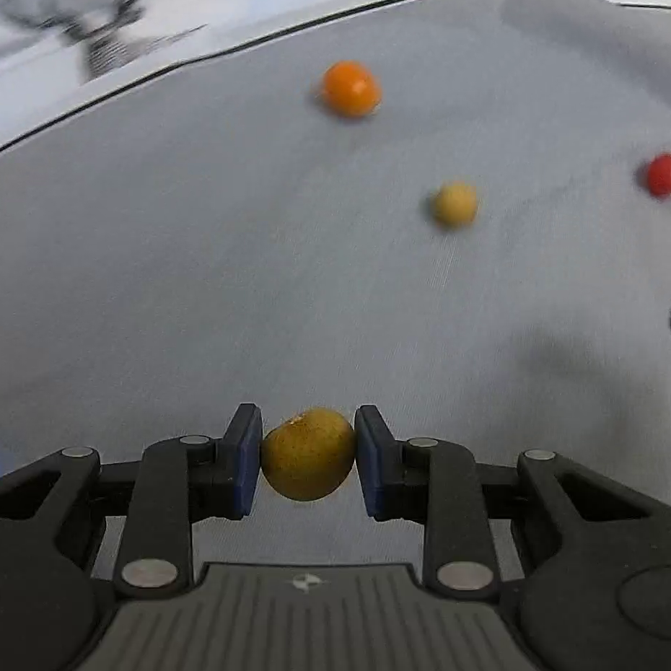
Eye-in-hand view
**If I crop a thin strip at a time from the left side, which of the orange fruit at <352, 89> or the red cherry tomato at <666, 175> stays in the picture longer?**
the red cherry tomato

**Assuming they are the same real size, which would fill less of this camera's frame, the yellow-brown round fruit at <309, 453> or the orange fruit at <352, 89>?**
the orange fruit

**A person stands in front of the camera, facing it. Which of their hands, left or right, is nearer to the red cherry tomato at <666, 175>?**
left

